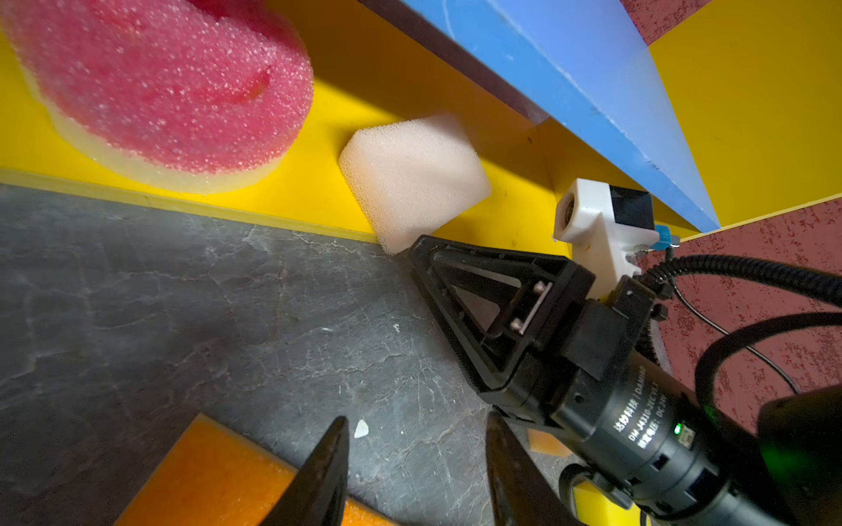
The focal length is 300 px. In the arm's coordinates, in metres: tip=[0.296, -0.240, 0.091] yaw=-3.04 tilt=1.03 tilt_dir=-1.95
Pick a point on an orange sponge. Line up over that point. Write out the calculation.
Orange sponge: pixel (218, 478)
Going straight down, the gripper lands at: (318, 419)
Error right in the picture ≈ -0.044 m
Error up in the picture ≈ -0.016 m
Picture right, in the arm's axes = (cos(yaw), sin(yaw)) = (cos(-3.04), sin(-3.04)) = (-0.995, -0.101)
Picture up, in the arm's axes = (-sin(yaw), cos(yaw)) = (0.101, -0.995)
Move = error right * picture right + error up * picture up = -0.044 * (-0.995, -0.101) + (-0.016) * (0.101, -0.995) = (0.042, 0.020) m
New position = tip + move = (0.296, -0.240) + (0.042, 0.020) = (0.338, -0.220) m
Length of the move = sqrt(0.042^2 + 0.020^2) = 0.047 m
Already lined up (within 0.02 m)? 0.047 >= 0.02, so no
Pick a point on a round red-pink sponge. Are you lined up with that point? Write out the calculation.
Round red-pink sponge: pixel (168, 87)
Going straight down, the gripper lands at: (318, 419)
Error right in the picture ≈ -0.089 m
Error up in the picture ≈ 0.110 m
Picture right, in the arm's axes = (cos(yaw), sin(yaw)) = (cos(-3.04), sin(-3.04)) = (-0.995, -0.101)
Picture up, in the arm's axes = (-sin(yaw), cos(yaw)) = (0.101, -0.995)
Move = error right * picture right + error up * picture up = -0.089 * (-0.995, -0.101) + 0.110 * (0.101, -0.995) = (0.100, -0.100) m
New position = tip + move = (0.296, -0.240) + (0.100, -0.100) = (0.396, -0.340) m
Length of the move = sqrt(0.100^2 + (-0.100)^2) = 0.141 m
Lined up (within 0.02 m)? 0.141 >= 0.02, so no
